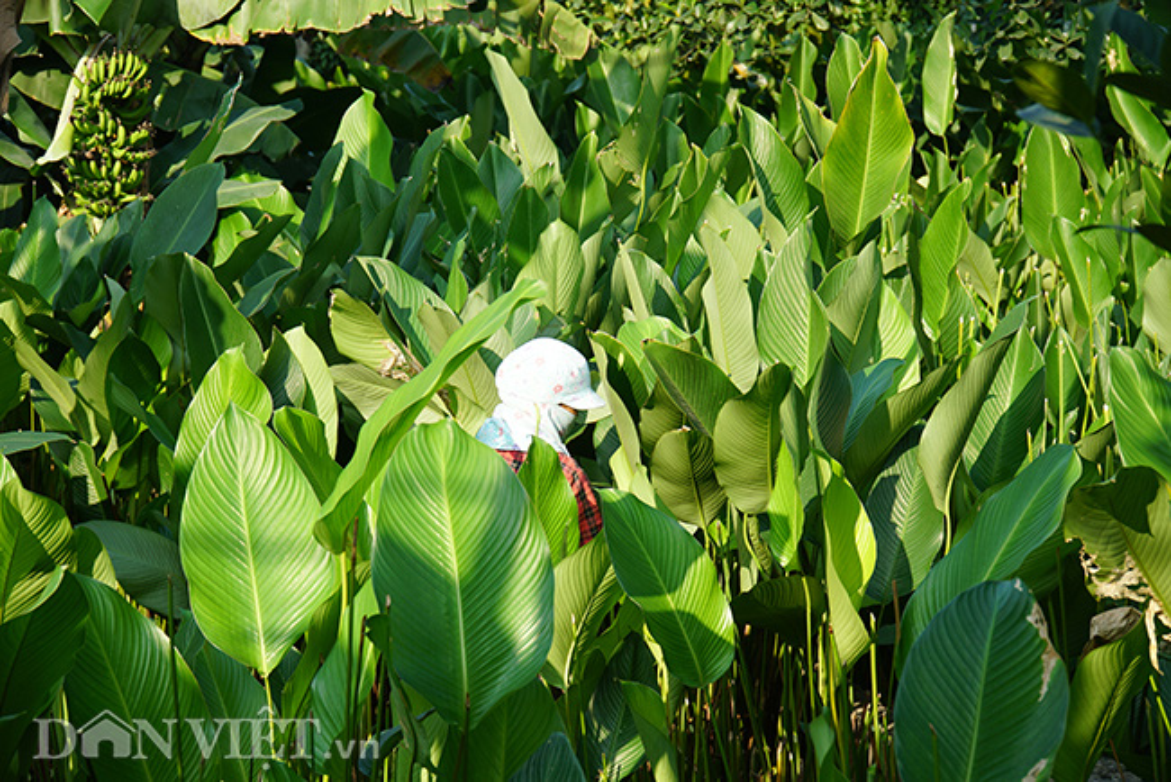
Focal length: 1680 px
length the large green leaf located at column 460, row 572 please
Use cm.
58.1 cm
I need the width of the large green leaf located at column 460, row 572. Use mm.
292 mm
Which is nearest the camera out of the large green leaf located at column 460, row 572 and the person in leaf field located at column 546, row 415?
The large green leaf
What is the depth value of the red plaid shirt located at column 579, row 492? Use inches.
149.5 in
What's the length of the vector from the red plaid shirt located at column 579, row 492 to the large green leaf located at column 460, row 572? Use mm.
955 mm
